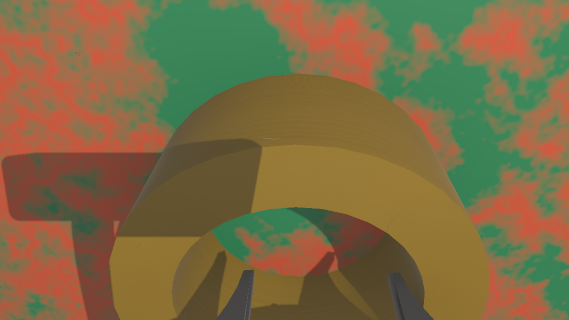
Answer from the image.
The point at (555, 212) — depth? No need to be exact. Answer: Roughly 17 cm
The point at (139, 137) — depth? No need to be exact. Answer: Roughly 16 cm
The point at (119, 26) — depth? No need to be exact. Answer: Roughly 13 cm
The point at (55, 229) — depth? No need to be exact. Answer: Roughly 18 cm
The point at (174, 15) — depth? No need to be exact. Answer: Roughly 13 cm
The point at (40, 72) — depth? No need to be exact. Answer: Roughly 14 cm
